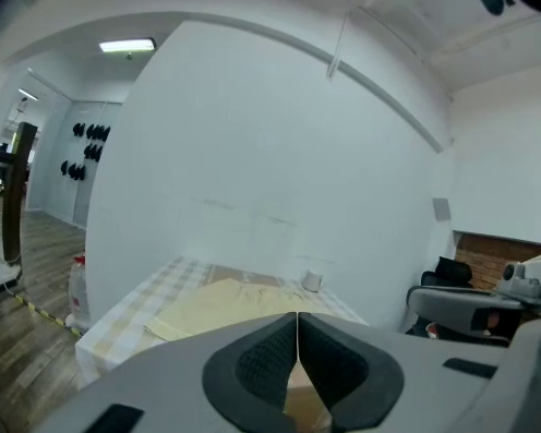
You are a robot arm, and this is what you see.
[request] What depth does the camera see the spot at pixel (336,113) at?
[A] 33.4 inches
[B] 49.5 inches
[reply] [A] 33.4 inches
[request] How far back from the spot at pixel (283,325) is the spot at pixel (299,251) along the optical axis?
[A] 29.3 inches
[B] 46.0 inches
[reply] [A] 29.3 inches
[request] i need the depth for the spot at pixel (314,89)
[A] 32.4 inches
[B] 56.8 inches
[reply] [A] 32.4 inches
